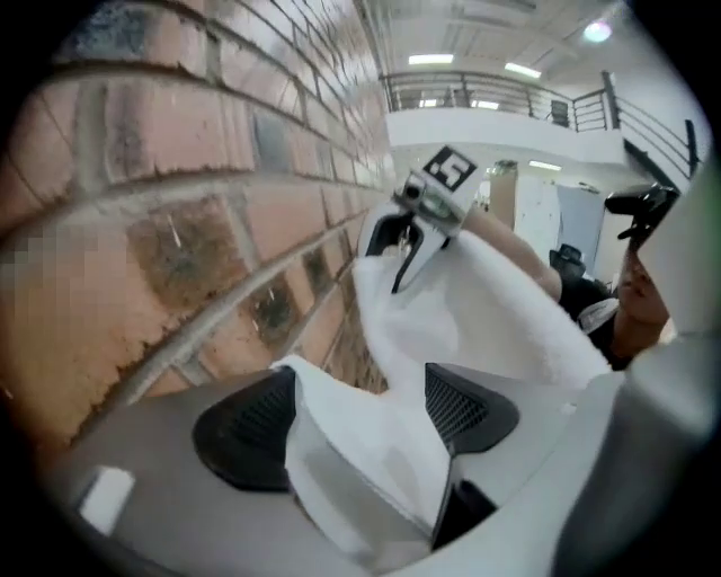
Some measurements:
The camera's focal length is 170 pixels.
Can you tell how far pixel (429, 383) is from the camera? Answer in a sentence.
Looking through the camera, pixel (429, 383) is about 3.2in away.

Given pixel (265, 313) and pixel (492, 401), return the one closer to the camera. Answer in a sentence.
In the depth comparison of pixel (265, 313) and pixel (492, 401), the closer one is pixel (492, 401).

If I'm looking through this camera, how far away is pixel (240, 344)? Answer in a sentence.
The image puts pixel (240, 344) at a depth of 3.3in.

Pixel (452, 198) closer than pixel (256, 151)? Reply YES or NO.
NO

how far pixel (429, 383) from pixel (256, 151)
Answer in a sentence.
The direct distance between pixel (429, 383) and pixel (256, 151) works out to 7.4in.

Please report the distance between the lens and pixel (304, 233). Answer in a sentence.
The camera is separated from pixel (304, 233) by 6.0in.

